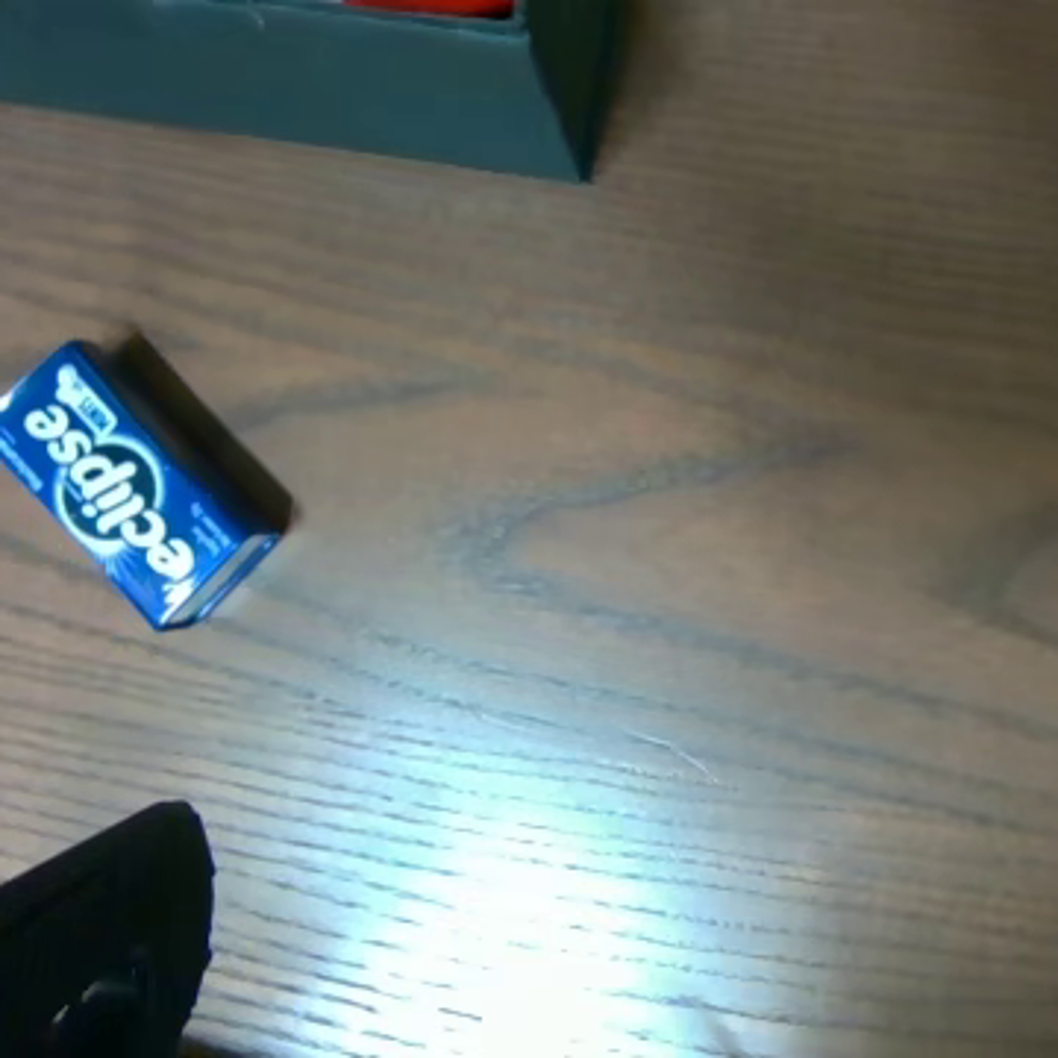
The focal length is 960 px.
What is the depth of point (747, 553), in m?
0.264
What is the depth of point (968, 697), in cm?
25.8
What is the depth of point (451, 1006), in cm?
26.4
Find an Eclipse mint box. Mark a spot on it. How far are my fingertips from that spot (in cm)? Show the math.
Where the fingertips would meet: at (659, 874), depth ~ 9.5 cm
Eclipse mint box: at (133, 480), depth ~ 25.2 cm
Ahead = object depth - fingertip depth = 25.2 - 9.5 = 15.7 cm
Right of the fingertips ~ -14.0 cm
Down from the fingertips ~ -4.7 cm
Distance = sqrt(ahead**2 + right**2 + down**2) = sqrt(15.7**2 + (-14.0)**2 + (-4.7)**2) = 21.6 cm
